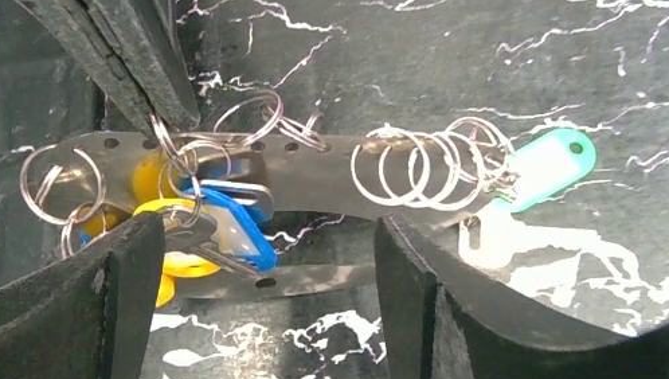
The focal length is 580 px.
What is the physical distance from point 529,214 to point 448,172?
77mm

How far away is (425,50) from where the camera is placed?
26.2cm

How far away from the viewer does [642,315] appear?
225mm

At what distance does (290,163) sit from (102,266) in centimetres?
7.7

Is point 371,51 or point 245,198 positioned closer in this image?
point 245,198

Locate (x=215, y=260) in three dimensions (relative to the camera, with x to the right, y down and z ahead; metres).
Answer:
(-0.037, 0.022, 0.179)

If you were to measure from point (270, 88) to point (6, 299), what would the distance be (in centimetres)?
19.0

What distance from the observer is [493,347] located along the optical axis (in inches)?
2.57

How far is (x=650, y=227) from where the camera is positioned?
23.3cm

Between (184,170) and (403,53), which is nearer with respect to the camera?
(184,170)

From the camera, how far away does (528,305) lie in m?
0.088

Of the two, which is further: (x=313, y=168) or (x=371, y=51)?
(x=371, y=51)

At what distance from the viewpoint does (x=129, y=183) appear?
158mm

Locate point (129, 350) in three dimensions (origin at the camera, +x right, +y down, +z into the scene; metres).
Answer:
(-0.041, 0.032, 0.115)

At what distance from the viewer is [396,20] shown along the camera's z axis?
0.268 m

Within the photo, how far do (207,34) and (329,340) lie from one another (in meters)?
0.153

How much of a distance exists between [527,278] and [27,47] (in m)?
0.262

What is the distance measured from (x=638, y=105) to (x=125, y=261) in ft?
0.722

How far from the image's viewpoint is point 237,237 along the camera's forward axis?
0.175 meters

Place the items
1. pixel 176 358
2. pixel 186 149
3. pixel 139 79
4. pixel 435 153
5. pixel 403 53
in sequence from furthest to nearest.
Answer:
pixel 403 53 > pixel 176 358 > pixel 435 153 > pixel 186 149 > pixel 139 79

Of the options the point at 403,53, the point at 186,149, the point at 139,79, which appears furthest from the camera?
the point at 403,53

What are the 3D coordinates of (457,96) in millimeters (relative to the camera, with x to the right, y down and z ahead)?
(53, -41, 255)

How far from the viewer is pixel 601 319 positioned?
226 mm
